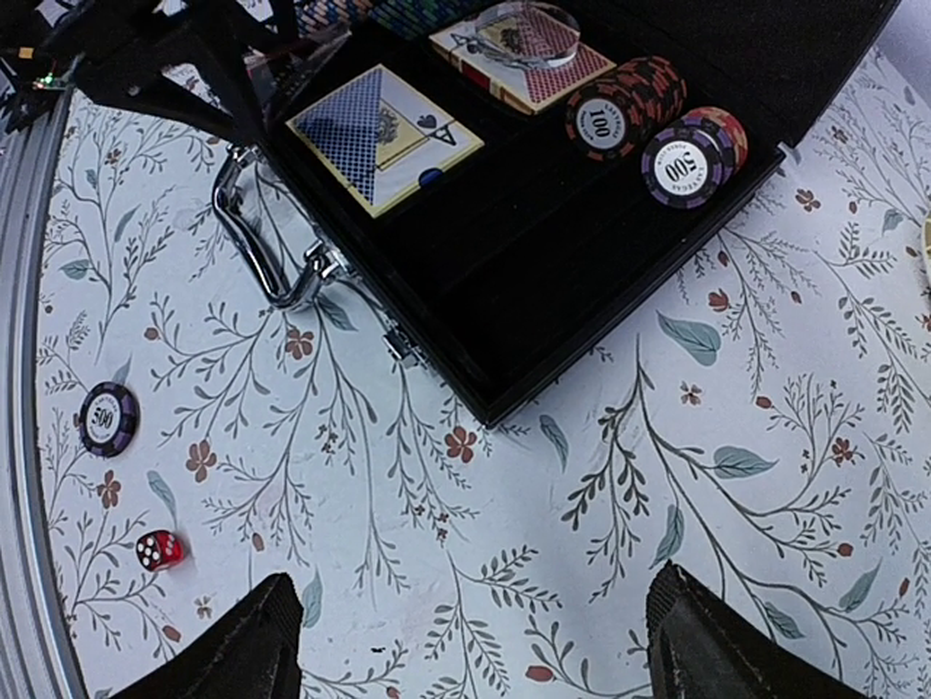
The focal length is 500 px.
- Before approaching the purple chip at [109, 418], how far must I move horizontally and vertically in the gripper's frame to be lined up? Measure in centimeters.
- left: 18.5 centimeters, down: 3.5 centimeters
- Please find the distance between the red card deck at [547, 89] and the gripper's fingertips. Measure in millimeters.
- 235 millimeters
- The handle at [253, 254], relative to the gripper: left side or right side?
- left
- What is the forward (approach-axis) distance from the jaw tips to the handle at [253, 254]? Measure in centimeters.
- 16.4 centimeters
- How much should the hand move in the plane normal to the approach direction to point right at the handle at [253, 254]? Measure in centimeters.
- left: 10.7 centimeters, up: 3.1 centimeters
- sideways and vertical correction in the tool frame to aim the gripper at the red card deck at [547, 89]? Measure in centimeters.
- right: 4.1 centimeters, up: 10.9 centimeters
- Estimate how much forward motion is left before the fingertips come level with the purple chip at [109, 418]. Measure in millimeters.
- 111 millimeters
